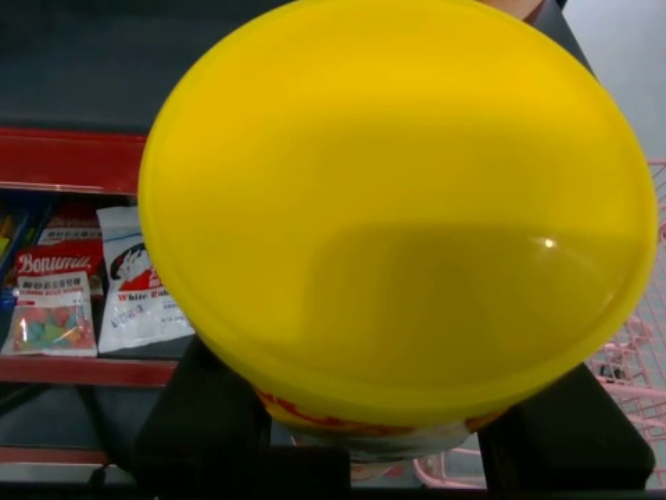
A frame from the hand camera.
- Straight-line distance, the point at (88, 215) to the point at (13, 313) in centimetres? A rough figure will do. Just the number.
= 18
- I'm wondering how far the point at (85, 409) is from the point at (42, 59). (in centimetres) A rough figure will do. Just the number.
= 85
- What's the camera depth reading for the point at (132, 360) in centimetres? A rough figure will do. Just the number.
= 63
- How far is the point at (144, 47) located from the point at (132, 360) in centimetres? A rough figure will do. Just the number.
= 44
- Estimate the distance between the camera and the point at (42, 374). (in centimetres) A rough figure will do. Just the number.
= 64
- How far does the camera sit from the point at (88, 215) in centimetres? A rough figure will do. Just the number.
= 72
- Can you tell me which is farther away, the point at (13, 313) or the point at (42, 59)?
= point at (13, 313)
